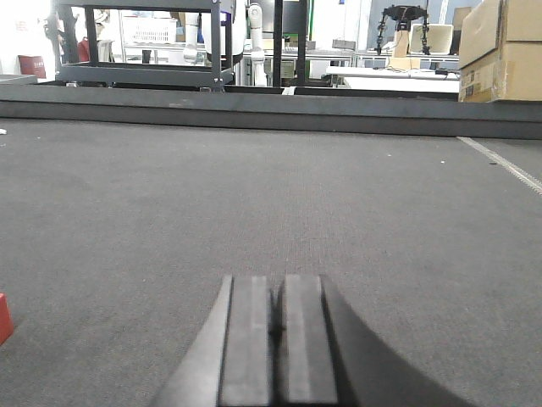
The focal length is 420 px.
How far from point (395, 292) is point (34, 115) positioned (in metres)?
0.96

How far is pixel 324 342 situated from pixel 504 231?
502mm

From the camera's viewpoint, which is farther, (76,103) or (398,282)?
(76,103)

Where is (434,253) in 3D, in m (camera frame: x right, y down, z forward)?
(0.176, 0.069, 0.453)

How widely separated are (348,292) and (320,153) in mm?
456

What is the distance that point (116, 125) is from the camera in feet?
3.20

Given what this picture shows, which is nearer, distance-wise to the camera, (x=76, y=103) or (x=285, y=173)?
(x=285, y=173)

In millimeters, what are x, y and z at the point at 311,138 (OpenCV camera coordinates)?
(89, -112, 916)

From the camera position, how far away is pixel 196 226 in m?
0.50

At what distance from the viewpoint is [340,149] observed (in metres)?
0.83

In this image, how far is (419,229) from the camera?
50.7 cm

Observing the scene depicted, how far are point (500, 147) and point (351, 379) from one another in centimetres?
93.5

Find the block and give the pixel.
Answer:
(4, 318)

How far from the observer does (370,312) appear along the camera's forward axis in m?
0.36

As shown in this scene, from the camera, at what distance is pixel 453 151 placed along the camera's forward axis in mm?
836

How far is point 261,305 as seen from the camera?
0.318 ft

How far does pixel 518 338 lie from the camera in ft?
1.09

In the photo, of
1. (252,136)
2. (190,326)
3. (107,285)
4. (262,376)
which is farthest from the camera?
(252,136)
